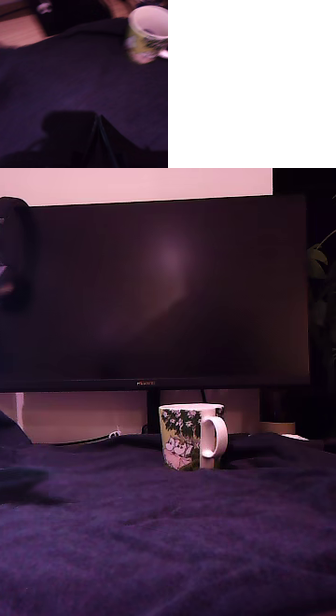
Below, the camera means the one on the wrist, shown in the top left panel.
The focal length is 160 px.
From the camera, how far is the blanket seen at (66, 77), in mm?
293 mm
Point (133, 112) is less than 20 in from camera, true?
yes
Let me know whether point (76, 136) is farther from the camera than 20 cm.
no
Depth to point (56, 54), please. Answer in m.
0.313 m
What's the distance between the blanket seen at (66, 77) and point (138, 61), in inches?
5.7 in
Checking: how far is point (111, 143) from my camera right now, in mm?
82 mm
